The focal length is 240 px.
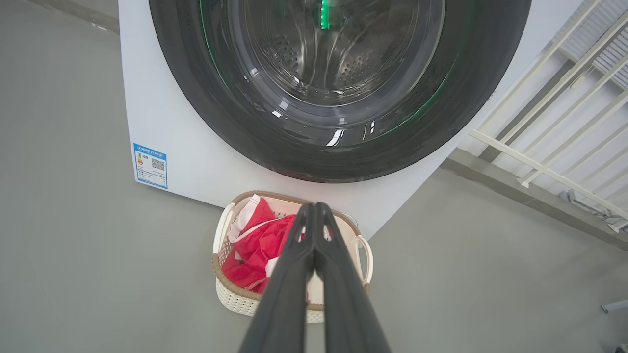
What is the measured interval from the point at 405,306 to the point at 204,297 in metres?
0.495

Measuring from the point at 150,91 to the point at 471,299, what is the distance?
3.356ft

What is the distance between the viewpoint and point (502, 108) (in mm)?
1210

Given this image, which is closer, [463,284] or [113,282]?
[113,282]

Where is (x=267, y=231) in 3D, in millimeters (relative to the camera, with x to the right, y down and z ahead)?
(-97, 92, 482)

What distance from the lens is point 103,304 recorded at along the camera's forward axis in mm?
358

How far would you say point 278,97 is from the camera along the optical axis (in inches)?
16.72

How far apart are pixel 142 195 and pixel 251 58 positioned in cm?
38.1

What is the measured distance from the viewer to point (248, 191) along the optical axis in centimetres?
53.5

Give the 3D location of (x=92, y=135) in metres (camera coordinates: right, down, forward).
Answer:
(-0.538, -0.124, 0.546)

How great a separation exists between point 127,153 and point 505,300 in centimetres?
127.8

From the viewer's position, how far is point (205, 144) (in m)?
0.463

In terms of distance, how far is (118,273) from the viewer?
0.396 m

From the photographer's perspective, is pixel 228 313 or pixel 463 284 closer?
pixel 228 313

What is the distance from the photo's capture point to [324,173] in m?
0.466

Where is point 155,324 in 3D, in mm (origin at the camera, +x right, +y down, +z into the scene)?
(-261, 227, 372)

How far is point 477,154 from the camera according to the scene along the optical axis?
56.10 inches

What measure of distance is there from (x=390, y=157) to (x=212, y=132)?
0.339 meters

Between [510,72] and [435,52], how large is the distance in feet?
0.390

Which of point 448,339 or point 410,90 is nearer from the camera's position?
point 410,90

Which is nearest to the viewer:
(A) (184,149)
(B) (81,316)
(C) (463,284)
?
(B) (81,316)

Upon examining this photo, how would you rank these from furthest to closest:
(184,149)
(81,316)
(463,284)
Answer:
(463,284) → (184,149) → (81,316)

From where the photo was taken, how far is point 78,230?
0.410 meters
